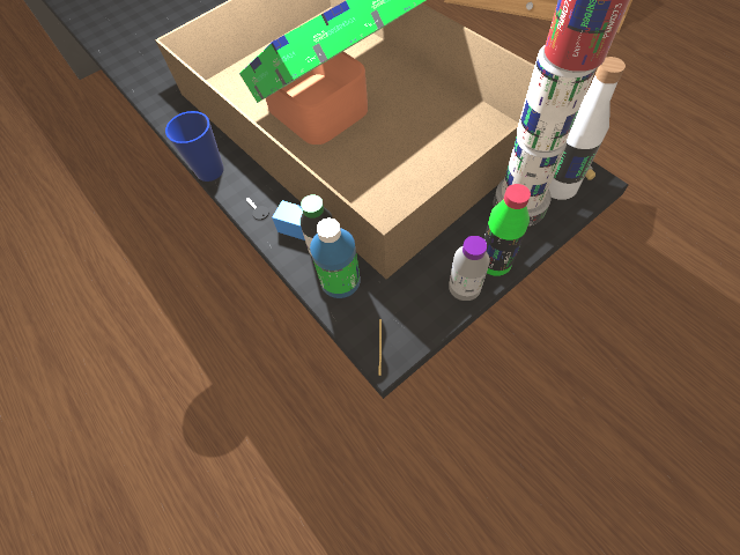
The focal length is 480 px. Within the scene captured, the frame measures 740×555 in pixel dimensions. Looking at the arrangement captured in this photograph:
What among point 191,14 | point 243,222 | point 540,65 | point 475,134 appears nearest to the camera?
point 540,65

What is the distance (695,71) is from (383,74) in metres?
1.515

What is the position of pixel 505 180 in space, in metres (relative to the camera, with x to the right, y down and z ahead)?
(0.205, -0.146, 0.718)

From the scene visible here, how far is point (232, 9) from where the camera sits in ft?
3.019

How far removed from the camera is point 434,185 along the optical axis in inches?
31.84

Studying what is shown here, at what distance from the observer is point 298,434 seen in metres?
1.230

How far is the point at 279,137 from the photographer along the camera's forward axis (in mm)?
886

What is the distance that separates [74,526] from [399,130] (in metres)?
1.199

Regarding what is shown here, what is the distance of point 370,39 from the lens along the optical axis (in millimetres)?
1010

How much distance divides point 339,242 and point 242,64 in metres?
0.593

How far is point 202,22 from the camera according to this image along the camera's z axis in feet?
2.937

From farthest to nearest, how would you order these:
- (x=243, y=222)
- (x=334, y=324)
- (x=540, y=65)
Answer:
(x=243, y=222), (x=334, y=324), (x=540, y=65)

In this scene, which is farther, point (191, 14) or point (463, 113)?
point (191, 14)

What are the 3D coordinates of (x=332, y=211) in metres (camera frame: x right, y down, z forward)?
(-0.057, -0.100, 0.718)

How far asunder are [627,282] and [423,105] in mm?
876

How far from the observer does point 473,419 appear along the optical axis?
122.3 centimetres

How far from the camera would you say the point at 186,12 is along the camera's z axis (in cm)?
110.4

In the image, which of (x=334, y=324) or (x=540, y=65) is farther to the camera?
(x=334, y=324)

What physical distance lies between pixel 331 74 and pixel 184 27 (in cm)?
27.9

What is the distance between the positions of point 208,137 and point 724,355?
1372 millimetres

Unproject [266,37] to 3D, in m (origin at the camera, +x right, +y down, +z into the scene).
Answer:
(-0.220, -0.510, 1.011)

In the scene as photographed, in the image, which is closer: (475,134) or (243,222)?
(243,222)

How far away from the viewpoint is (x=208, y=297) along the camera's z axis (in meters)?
1.442
